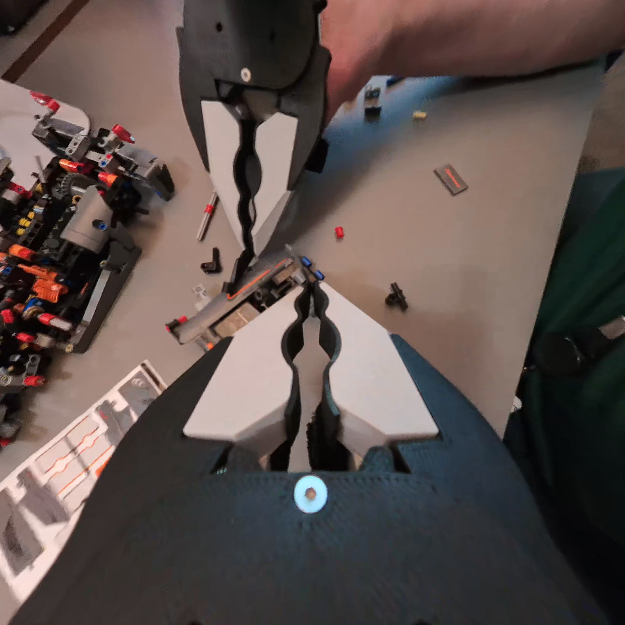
Query: quick check: pixel 310,622 or pixel 527,20 closer to cam?
Result: pixel 310,622
Query: is pixel 270,120 behind pixel 390,335 depth-wise
Result: yep
Query: camera to pixel 4,406 distance pls
Answer in metres. Just the number.
Result: 0.198
Query: Could you tell me how far apart pixel 310,622 and pixel 390,335 really are? Answer in metres. Just the number.
Result: 0.074
Query: Report the point-to-point distance between pixel 256,402 and pixel 4,406. Answer in metres. Just the number.
Result: 0.256
